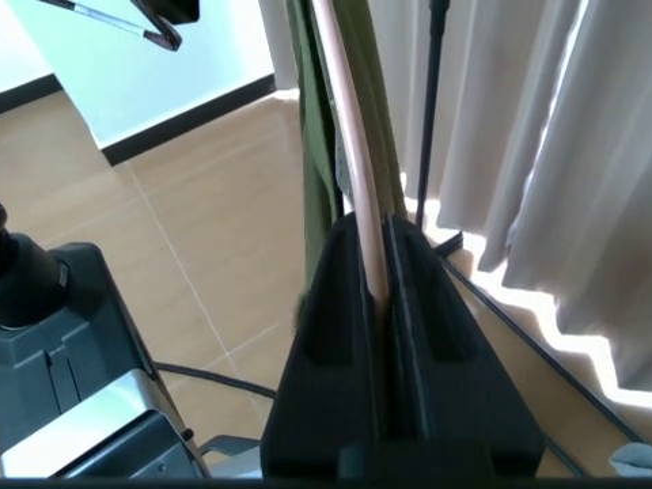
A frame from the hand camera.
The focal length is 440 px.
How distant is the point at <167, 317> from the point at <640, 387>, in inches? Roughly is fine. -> 53in
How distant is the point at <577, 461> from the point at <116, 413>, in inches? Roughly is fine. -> 40in
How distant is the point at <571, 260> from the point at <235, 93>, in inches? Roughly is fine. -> 63in
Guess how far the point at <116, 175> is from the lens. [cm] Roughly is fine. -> 196cm
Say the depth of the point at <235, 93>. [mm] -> 2045mm
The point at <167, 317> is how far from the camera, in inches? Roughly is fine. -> 57in
